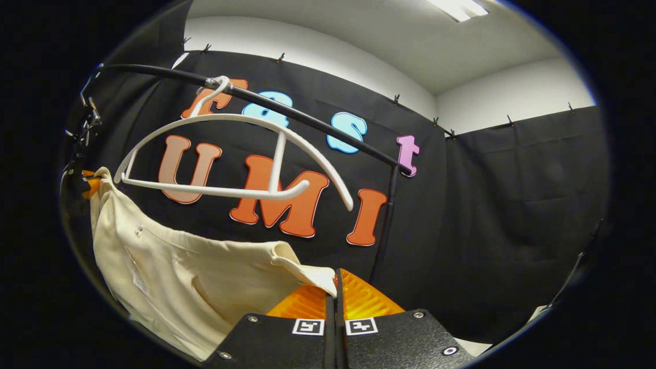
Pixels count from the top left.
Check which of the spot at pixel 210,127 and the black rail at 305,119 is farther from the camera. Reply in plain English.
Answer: The spot at pixel 210,127 is further away.
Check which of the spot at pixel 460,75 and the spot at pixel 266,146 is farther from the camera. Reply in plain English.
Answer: The spot at pixel 460,75 is further away.
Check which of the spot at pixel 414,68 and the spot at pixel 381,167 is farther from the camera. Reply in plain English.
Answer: The spot at pixel 414,68 is further away.
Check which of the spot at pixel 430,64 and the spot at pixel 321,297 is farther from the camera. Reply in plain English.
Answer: The spot at pixel 430,64 is further away.
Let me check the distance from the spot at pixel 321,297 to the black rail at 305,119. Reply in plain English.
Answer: Roughly 28.2 cm.
